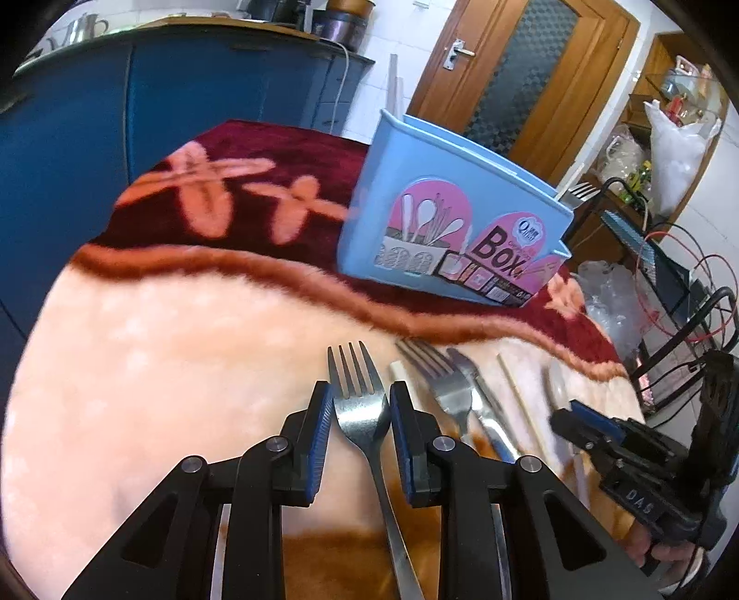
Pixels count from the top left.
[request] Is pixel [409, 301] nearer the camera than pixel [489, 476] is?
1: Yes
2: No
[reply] 2
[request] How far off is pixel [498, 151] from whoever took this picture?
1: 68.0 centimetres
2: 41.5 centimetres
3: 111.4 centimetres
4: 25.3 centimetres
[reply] 3
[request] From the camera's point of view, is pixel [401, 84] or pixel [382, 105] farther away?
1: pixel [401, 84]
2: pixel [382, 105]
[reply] 2
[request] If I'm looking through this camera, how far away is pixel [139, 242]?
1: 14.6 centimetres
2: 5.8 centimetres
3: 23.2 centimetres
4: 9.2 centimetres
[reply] 1
